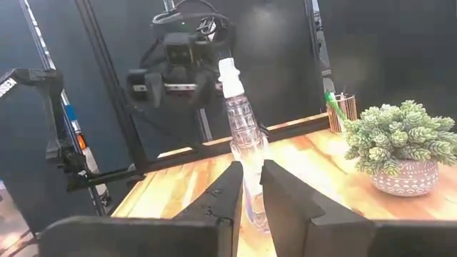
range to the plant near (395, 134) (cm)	32.3
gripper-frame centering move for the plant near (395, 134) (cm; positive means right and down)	+22.4, +6.4
